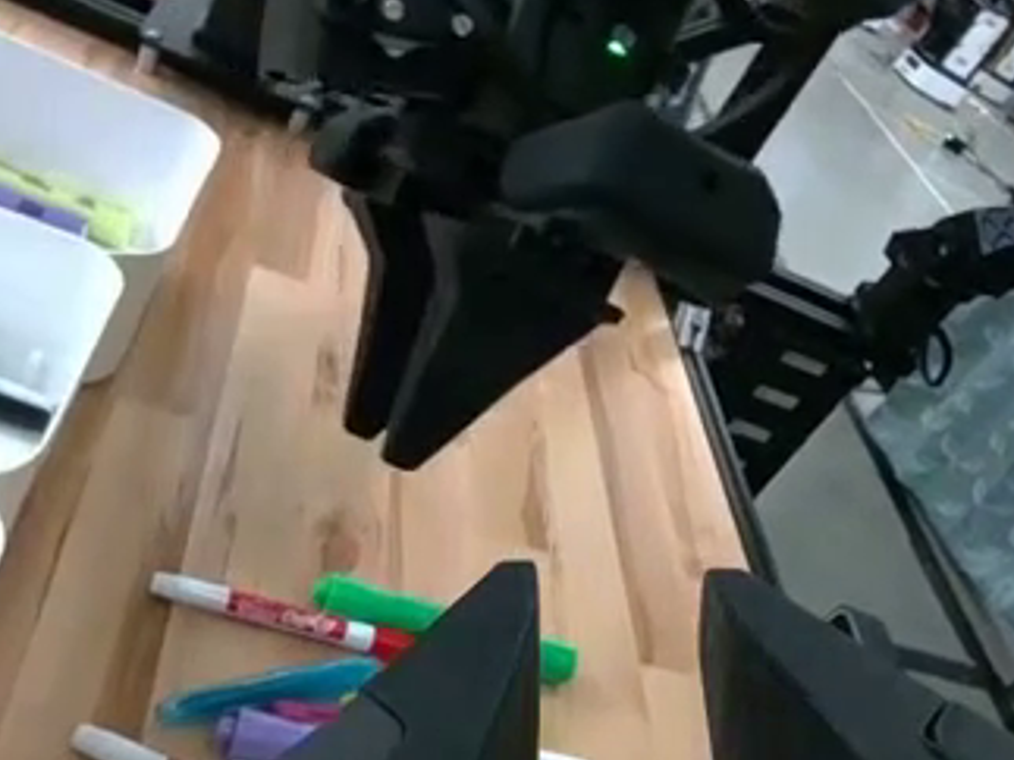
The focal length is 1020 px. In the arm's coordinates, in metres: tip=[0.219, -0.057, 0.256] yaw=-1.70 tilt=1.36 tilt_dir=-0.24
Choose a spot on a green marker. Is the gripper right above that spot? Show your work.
Green marker: pixel (346, 595)
Going straight down, the gripper lands: below the image
Offset right in the image ≈ 0.013 m
Offset up in the image ≈ 0.237 m
Image right, in the arm's axes = (cos(yaw), sin(yaw)) = (cos(-1.70), sin(-1.70)) = (-0.129, -0.992)
Image up, in the arm's axes = (-sin(yaw), cos(yaw)) = (0.992, -0.129)
Move = offset right × image right + offset up × image up = 0.013 × (-0.129, -0.992) + 0.237 × (0.992, -0.129) = (0.233, -0.043) m
New position = tip + move = (0.219, -0.057) + (0.233, -0.043) = (0.452, -0.100) m
Length of the move = √(0.233² + (-0.043)²) = 0.237 m
Lined up (within 0.02 m)? 0.237 ≥ 0.02, so no
